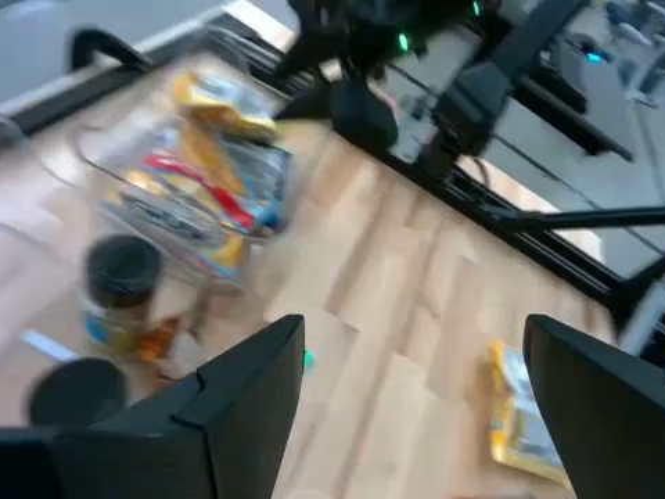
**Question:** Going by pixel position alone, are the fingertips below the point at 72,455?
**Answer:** No.

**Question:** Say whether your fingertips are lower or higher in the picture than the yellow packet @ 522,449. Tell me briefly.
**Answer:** The fingertips are higher in the picture.

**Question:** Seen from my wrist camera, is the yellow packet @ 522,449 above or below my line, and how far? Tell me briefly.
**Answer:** The yellow packet @ 522,449 is 26.9 centimetres down.

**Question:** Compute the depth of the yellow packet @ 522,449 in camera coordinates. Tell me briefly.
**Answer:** 43.1 centimetres.

